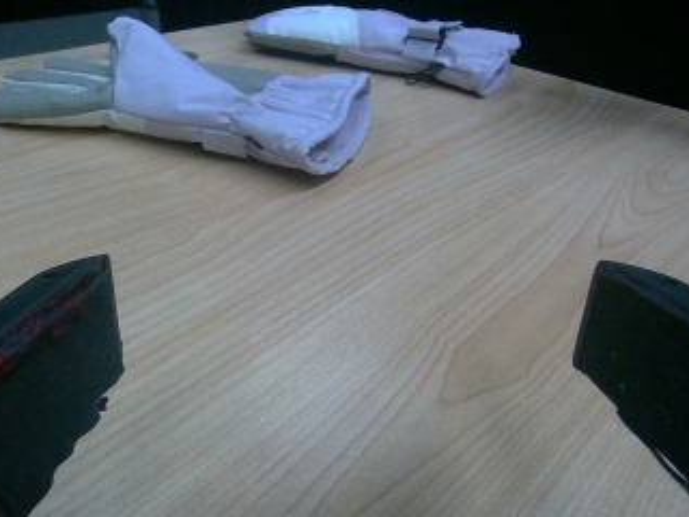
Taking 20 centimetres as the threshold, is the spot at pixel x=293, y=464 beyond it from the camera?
No.
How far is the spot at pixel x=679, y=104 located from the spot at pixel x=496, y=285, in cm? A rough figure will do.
roughly 34 centimetres
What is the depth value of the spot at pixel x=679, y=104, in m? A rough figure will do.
Roughly 0.42 metres.
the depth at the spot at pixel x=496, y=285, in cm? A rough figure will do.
20 centimetres from the camera.
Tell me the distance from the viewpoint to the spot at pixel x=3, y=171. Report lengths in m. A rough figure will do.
Estimated at 0.24 metres.
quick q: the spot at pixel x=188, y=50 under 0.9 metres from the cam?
Yes.
